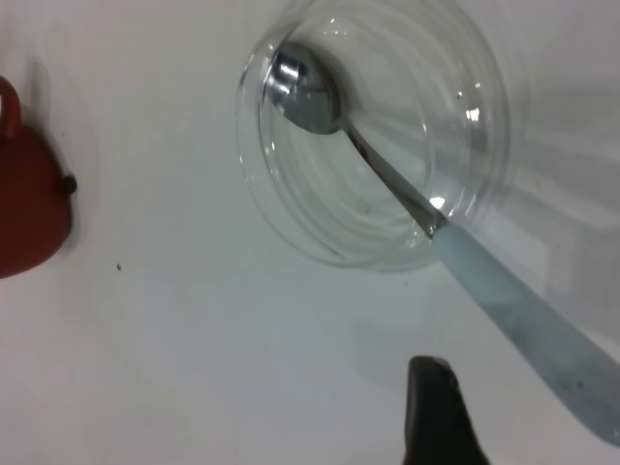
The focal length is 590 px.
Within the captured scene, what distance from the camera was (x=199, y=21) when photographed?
0.22 m

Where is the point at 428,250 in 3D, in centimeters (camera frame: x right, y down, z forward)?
(3.9, 0.4, 18.4)

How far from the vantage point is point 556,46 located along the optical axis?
141mm

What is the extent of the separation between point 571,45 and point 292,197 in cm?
10.7

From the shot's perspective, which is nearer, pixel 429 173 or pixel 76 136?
pixel 429 173

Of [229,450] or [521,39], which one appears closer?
[521,39]

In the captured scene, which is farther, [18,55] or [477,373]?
[18,55]

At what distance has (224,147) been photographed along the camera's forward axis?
0.770 feet

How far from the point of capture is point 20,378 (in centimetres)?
51.2

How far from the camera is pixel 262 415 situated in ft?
0.91

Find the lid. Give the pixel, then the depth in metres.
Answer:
(484, 126), 0.159 metres

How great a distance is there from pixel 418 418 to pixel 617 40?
3.79 inches

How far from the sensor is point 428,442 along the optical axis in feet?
0.30

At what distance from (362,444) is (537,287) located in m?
0.11

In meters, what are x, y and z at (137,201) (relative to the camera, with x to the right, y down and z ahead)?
(-0.083, -0.018, 0.292)

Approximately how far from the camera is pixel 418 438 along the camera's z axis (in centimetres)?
9.3

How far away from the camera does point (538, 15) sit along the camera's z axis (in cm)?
14.2

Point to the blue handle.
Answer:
(523,310)

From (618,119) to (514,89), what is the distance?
0.085 feet
